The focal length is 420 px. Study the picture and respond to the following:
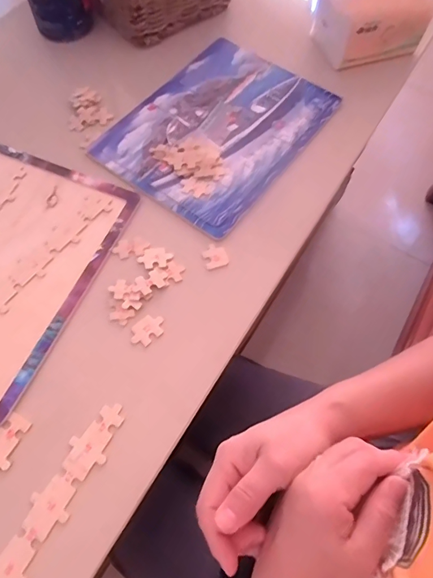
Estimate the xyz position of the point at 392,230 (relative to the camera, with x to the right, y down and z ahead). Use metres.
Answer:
(0.505, -0.168, 1.206)

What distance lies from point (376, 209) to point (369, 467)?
41.44 inches

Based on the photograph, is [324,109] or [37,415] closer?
[37,415]

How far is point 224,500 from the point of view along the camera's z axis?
10.74 inches

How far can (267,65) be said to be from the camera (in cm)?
61.2

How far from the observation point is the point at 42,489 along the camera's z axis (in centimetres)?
38.0

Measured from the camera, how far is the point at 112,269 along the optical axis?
0.475 meters

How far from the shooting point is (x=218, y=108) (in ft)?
1.905

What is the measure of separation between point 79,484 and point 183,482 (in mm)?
172

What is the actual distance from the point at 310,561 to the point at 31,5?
777 mm

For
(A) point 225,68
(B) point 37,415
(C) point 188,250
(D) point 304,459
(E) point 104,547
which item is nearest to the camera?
(D) point 304,459

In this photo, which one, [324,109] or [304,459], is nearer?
[304,459]

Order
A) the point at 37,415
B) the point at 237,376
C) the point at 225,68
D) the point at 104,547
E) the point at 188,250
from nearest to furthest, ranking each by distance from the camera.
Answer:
1. the point at 104,547
2. the point at 37,415
3. the point at 188,250
4. the point at 237,376
5. the point at 225,68

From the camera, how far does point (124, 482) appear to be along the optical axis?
38.2 cm

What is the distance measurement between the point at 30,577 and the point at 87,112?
1.727ft

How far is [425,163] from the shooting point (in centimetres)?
173.0

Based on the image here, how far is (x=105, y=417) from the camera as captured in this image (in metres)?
0.408

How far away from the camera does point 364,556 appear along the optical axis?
244mm

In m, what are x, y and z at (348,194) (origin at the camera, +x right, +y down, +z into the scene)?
(0.373, -0.266, 1.184)

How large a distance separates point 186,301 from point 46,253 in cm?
17.2

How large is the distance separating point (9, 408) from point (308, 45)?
2.208ft

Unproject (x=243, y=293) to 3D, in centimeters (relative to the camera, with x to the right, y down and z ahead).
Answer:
(3.0, 0.5, 47.1)

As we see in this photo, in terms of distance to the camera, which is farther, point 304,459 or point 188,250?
point 188,250
